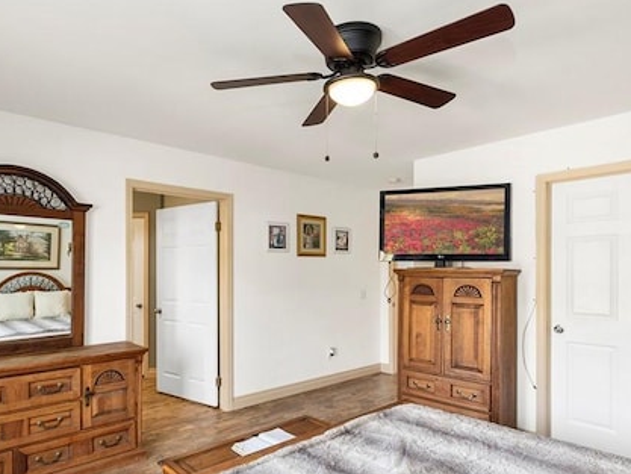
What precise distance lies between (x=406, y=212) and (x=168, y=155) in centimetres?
207

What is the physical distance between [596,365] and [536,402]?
1.61ft

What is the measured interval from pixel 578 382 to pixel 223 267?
2993mm

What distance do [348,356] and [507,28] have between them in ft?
14.0

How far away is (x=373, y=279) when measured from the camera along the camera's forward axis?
5653 millimetres

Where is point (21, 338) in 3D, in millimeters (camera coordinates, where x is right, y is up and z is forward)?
(-1976, -681, 2673)

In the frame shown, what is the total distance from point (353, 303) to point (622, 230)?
2.82 metres

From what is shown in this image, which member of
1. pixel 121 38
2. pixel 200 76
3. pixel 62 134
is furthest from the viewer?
pixel 62 134

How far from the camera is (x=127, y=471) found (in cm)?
263

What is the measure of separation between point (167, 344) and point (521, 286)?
3.36 meters

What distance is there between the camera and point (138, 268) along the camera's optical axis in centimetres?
493

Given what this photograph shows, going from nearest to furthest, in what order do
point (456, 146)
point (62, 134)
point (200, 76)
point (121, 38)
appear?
point (121, 38), point (200, 76), point (62, 134), point (456, 146)

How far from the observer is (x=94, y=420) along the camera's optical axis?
8.62 feet

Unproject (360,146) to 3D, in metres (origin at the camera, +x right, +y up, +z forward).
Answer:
(0.36, 0.75, 3.77)

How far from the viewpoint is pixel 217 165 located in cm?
401

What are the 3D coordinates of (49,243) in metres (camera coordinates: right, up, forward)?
(-1.88, -0.04, 2.87)

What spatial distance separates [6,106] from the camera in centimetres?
266

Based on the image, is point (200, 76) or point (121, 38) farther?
point (200, 76)

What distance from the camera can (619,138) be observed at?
3212mm

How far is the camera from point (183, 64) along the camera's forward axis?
2.21 meters

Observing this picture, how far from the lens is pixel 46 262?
2.85 meters

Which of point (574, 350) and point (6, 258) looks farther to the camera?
point (574, 350)
